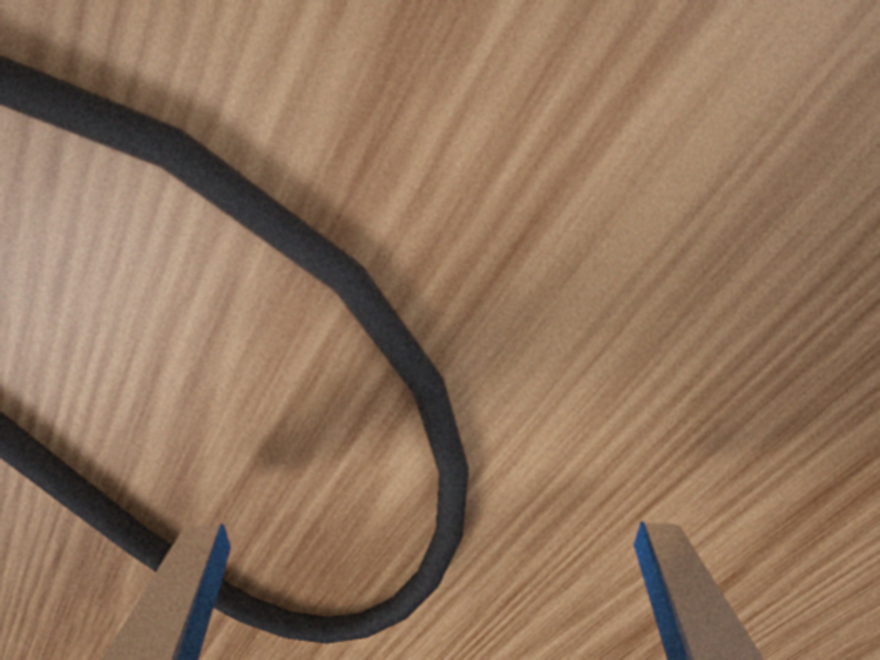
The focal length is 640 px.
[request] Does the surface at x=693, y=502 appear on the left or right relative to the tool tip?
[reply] Right
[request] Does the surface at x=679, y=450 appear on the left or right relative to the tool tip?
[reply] Right
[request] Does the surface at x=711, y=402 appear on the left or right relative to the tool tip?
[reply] Right
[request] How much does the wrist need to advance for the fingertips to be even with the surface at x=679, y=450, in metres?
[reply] 0.016 metres
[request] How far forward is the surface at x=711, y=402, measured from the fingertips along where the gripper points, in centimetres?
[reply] 1.6 centimetres
